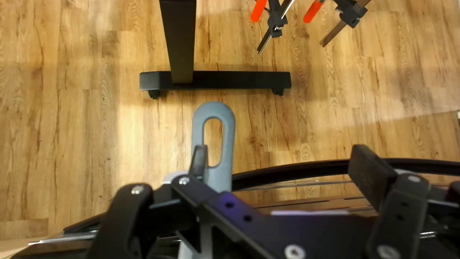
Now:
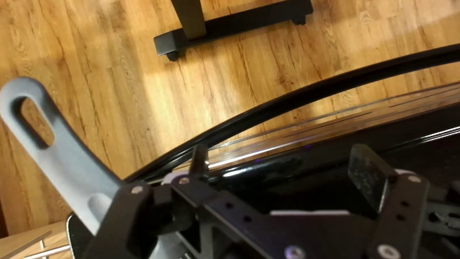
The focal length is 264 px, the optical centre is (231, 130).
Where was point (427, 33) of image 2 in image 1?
[383, 129]
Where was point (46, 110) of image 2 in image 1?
moved
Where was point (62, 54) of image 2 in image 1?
[41, 65]
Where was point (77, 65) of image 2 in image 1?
[53, 78]
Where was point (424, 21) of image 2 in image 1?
[381, 118]
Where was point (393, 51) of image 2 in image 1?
[353, 137]
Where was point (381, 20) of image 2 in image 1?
[346, 108]
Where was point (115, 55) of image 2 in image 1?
[96, 79]
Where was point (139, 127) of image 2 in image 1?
[100, 155]
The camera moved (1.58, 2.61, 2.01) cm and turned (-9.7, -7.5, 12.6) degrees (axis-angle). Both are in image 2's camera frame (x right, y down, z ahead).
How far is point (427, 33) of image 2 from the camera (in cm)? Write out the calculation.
Same point in image 1: (383, 129)
Lens distortion: small
With the camera's turn undone = (383, 129) rotated by (9.7, 7.5, -12.6) degrees = (428, 40)
Parallax in y = 40 - 33 = 7 px, too small to triangulate
Depth by eye ≈ 117.6 cm
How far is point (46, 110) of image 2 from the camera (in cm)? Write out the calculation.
Same point in image 1: it moved, so can't triangulate
Depth by eye ≈ 14.8 cm
